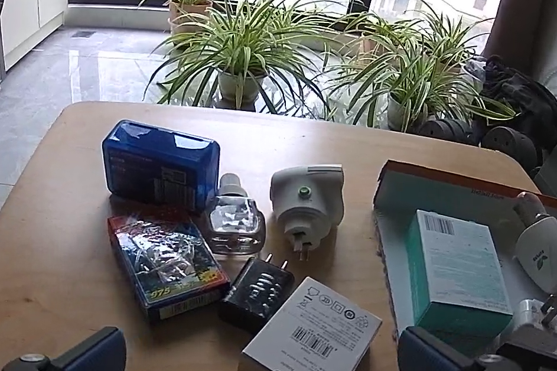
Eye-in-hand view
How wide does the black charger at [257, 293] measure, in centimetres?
3.3 centimetres
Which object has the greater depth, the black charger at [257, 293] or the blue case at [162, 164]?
the blue case
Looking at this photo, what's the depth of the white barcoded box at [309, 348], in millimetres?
240 millimetres
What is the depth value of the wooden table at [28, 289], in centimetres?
26.6 centimetres
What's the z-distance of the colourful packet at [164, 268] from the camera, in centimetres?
27.7 centimetres
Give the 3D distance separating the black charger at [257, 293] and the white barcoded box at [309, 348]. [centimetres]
5.0 centimetres
